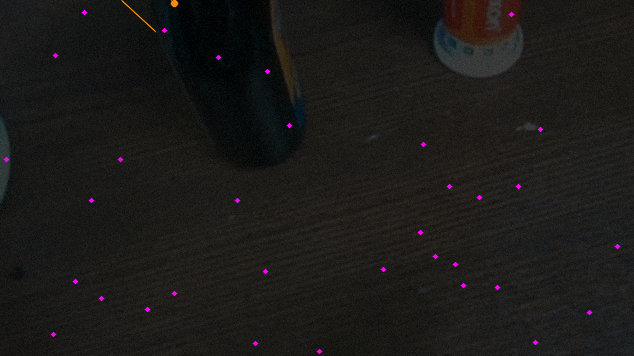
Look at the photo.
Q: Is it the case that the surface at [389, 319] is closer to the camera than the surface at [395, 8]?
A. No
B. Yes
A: B
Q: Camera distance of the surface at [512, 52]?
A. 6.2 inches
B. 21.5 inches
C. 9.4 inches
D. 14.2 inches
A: C
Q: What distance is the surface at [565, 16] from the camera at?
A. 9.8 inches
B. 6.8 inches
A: A
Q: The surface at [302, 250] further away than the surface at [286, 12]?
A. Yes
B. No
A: B
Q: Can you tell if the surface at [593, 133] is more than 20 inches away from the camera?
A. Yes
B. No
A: B
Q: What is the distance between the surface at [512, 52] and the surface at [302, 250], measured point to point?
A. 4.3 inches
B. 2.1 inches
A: A
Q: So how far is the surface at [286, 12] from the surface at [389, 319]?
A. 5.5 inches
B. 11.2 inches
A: A
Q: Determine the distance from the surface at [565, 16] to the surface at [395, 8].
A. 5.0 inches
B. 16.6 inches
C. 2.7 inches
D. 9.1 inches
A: C
